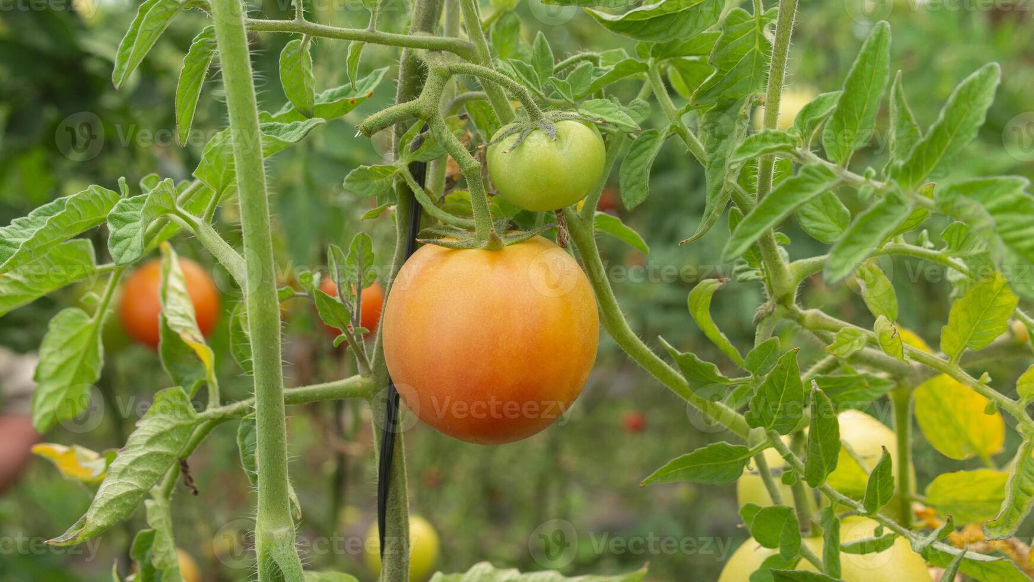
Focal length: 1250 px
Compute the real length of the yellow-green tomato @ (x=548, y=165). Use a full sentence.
Taking its longest dimension, the yellow-green tomato @ (x=548, y=165) measures about 1.4 inches.

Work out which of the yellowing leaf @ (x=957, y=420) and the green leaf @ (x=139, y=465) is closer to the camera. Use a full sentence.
Weighing the yellowing leaf @ (x=957, y=420) against the green leaf @ (x=139, y=465) for camera distance, the nearer is the green leaf.

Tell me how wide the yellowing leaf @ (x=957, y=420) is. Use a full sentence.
The estimated width of the yellowing leaf @ (x=957, y=420) is 1.1 inches.

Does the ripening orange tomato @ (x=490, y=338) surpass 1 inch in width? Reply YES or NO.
YES

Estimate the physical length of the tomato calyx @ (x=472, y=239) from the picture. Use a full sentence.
The overall length of the tomato calyx @ (x=472, y=239) works out to 1.8 inches.

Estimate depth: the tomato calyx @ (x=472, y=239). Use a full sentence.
The camera depth at the tomato calyx @ (x=472, y=239) is 15.7 inches.

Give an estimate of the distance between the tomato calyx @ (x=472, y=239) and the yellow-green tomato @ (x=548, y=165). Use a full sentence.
The distance separating the tomato calyx @ (x=472, y=239) and the yellow-green tomato @ (x=548, y=165) is roughly 1.6 inches.

